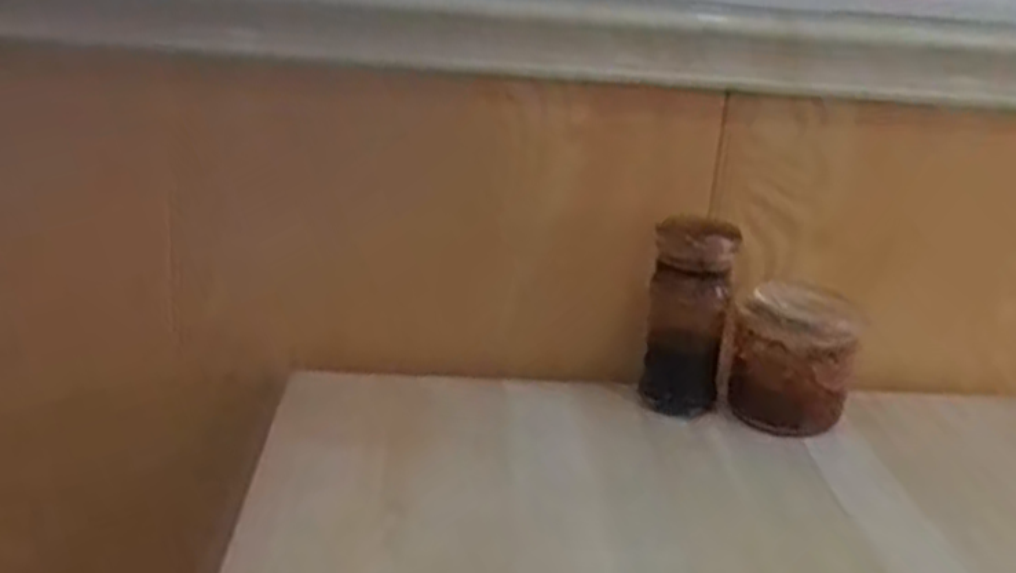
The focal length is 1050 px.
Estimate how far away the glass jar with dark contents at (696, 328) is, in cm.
75.3
